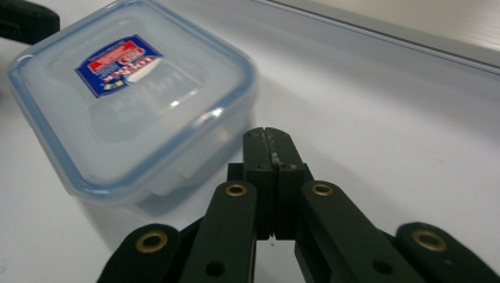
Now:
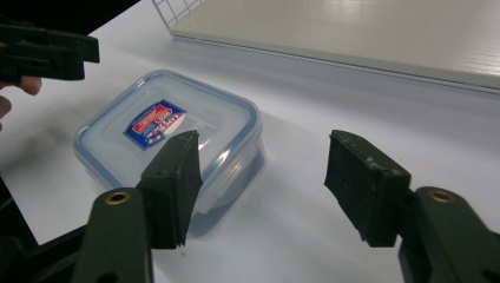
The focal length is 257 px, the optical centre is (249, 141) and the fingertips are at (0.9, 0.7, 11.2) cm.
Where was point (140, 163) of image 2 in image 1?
[89, 113]
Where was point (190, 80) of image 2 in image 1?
[177, 17]
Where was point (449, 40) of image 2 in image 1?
out of view
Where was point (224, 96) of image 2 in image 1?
[217, 44]
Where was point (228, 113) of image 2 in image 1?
[216, 67]
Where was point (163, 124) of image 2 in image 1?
[129, 67]
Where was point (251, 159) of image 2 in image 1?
[237, 132]
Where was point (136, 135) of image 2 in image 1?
[91, 75]
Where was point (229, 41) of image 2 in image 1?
out of view
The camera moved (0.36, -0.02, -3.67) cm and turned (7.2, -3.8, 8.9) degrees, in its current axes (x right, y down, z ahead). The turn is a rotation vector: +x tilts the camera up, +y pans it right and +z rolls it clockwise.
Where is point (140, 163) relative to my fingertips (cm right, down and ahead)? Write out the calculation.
Match in image 1: (89, 113)
Lens distortion: small
Without the rotation = (89, 113) rotated by (-7.2, 3.8, -8.9) degrees = (112, 169)
Parallax in x = 112 - 140 = -28 px
Pixels from centre = 112 - 249 = -137 px
Depth = (focal length · move right - pixels from centre · move ahead) / parallax = (257 · 0.36 - (-137) · (-3.67)) / (-28) = (92.52 - 502.79) / (-28) = -410.27 / (-28) = 14.7 cm
Right of the camera = (x - centre x) · depth / focal length = (140 - 249) · 14.7 / 257 = -6.2 cm
Down from the camera = (y - centre y) · depth / focal length = (163 - 141) · 14.7 / 257 = 1.3 cm
Offset = (right, down, depth) - fingertips = (-6.2, 1.3, 14.7) - (0.9, 0.7, 11.2) = (-7.1, 0.6, 3.5) cm
Between the fingers? no
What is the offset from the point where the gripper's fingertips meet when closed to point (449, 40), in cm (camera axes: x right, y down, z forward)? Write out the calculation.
Match in image 1: out of view, so can't triangulate
Depth ≈ 19.8 cm
Right of the camera ≈ 15.6 cm
Down from the camera ≈ -7.8 cm
Offset = (right, down, depth) - fingertips = (15.6, -7.8, 19.8) - (0.9, 0.7, 11.2) = (14.7, -8.5, 8.6) cm
Between the fingers? no
